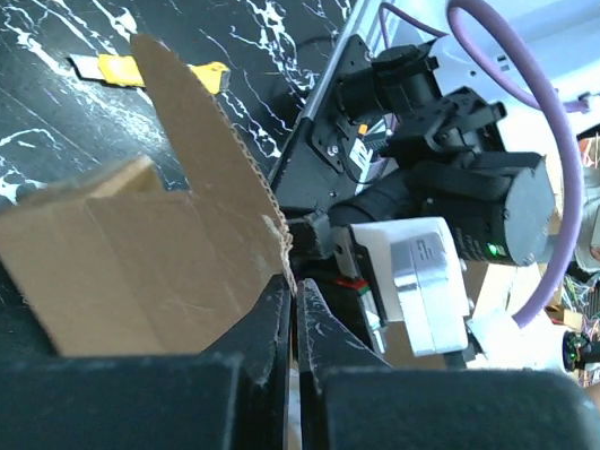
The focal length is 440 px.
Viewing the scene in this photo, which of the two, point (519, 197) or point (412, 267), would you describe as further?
point (519, 197)

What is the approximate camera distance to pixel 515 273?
54.2 centimetres

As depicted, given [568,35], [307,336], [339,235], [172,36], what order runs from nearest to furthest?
[307,336], [339,235], [568,35], [172,36]

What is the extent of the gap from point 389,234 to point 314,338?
0.13 meters

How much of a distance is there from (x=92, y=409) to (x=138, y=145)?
1.252ft

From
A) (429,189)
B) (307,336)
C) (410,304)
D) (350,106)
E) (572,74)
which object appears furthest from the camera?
(350,106)

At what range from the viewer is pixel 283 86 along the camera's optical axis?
515mm

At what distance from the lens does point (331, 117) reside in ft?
1.84

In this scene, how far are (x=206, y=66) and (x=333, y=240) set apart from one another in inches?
11.27

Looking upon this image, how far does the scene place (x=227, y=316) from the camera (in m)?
0.18

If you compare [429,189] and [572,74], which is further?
[572,74]

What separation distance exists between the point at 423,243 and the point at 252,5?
39.9 centimetres

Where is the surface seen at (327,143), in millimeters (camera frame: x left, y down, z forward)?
(-34, -102, 551)

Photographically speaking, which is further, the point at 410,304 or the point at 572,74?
the point at 572,74

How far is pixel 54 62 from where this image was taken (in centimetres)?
33.9

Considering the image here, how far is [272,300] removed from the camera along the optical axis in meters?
0.12

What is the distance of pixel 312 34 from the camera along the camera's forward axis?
0.56m

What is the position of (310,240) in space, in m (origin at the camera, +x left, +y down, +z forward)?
(-0.005, 0.007, 0.215)

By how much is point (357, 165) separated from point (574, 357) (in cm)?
71.4

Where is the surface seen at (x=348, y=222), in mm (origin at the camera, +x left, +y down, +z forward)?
(-29, -2, 266)

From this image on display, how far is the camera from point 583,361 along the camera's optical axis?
3.099 feet

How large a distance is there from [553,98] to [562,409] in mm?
234

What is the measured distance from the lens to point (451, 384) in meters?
0.03
